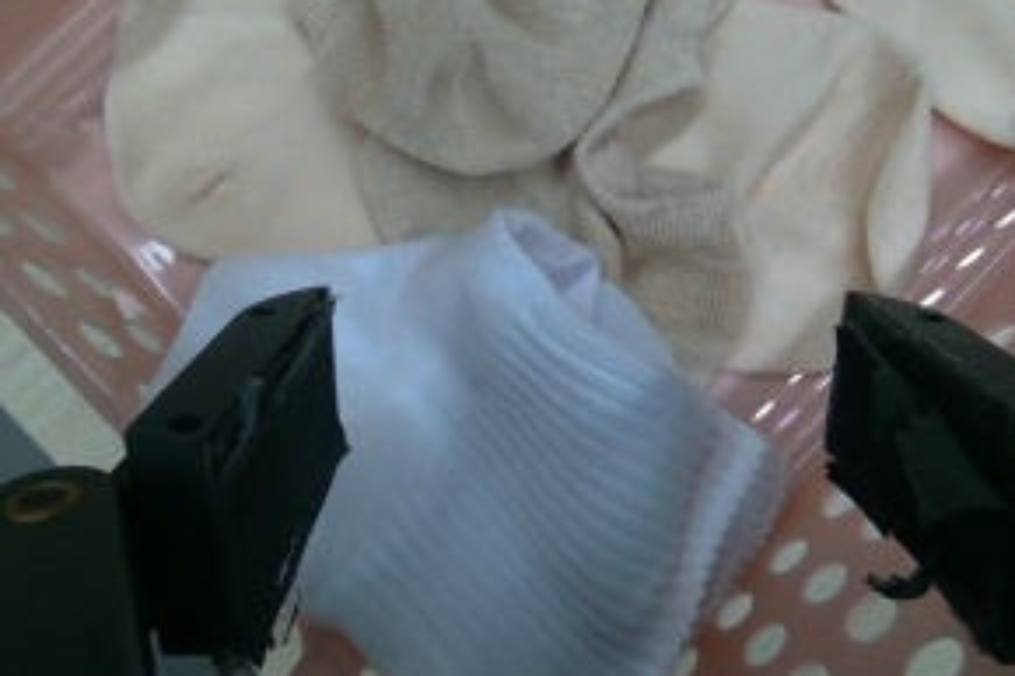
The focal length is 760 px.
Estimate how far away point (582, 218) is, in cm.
15.4
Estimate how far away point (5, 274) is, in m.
0.125
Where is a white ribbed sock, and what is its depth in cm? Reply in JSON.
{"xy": [547, 474], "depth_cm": 11.8}
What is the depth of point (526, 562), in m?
0.120
